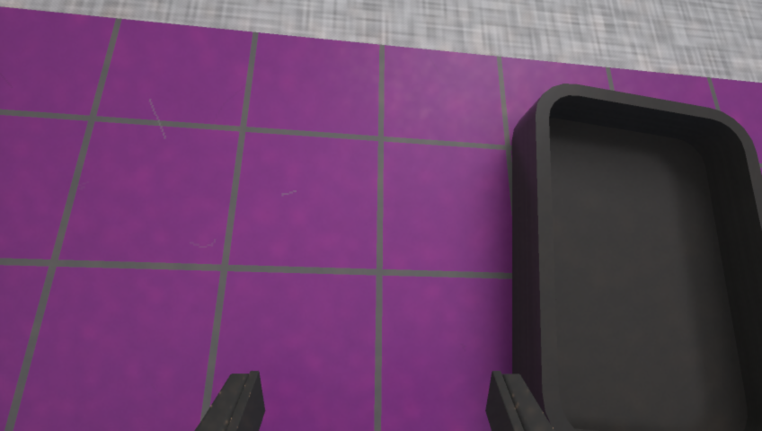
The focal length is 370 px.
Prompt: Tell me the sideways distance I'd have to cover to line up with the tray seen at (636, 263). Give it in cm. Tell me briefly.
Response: Roughly 10.0 cm to the right.

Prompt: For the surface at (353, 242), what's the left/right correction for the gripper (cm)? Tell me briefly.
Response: My estimate is 0.8 cm to the left.

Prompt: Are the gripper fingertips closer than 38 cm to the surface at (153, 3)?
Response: yes

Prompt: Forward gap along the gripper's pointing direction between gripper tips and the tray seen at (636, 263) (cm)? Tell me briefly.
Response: Around 5.0 cm to go.

